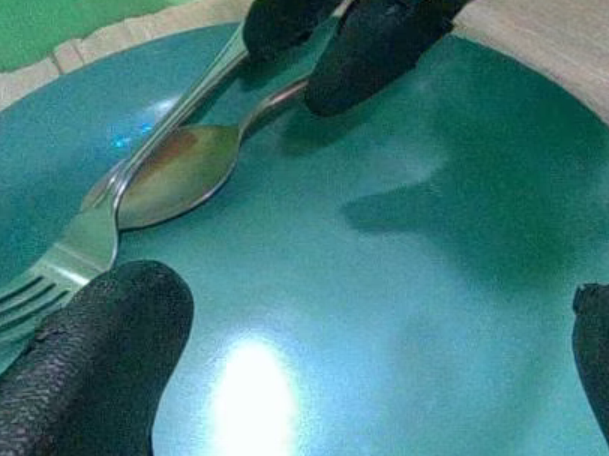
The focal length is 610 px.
### Please determine whether the surface at (585, 95) is closer to the camera than the surface at (539, 206). True or false?
False

### Which one is more distant from the lens: the surface at (549, 215) or the surface at (519, 384)? Reply in plain English.
Of the surface at (549, 215) and the surface at (519, 384), the more remote from the camera is the surface at (549, 215).

### what depth is the surface at (33, 365) at
Reply in plain English.
In camera coordinates, the surface at (33, 365) has a depth of 69 millimetres.

### Give the depth of the surface at (440, 260) relative to the camera. Reply in plain English.
The surface at (440, 260) sits 184 millimetres from the camera.

